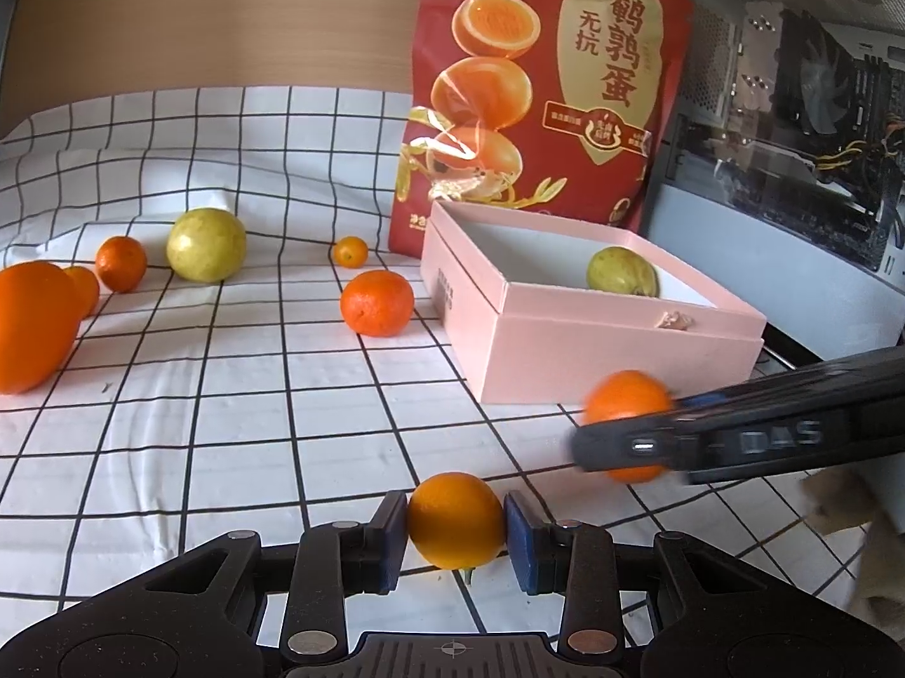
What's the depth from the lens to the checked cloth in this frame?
About 0.199m

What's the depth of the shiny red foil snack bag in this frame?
About 0.361m

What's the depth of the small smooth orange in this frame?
About 0.133m

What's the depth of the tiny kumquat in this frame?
About 0.390m

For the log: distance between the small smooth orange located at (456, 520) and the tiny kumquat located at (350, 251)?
About 0.313m

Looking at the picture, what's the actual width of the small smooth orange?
About 0.029m

